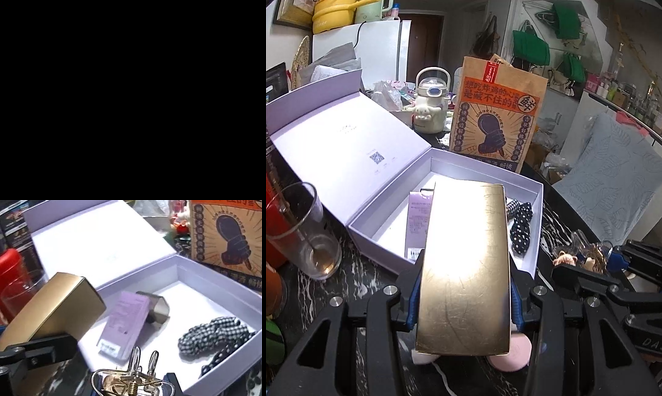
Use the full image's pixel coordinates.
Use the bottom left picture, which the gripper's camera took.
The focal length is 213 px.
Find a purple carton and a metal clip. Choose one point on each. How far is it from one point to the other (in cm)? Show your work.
Purple carton: pixel (126, 317), depth ≈ 28.7 cm
Metal clip: pixel (154, 307), depth ≈ 29.3 cm
Difference across the image ≈ 4.1 cm
Depth difference = 29.3 - 28.7 = 0.6 cm
Distance = sqrt(difference across the image^2 + depth difference^2) = sqrt(4.1^2 + 0.6^2) = 4.1 cm
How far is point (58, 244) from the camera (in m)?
0.376
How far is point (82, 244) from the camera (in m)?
0.374
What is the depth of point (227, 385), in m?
0.220
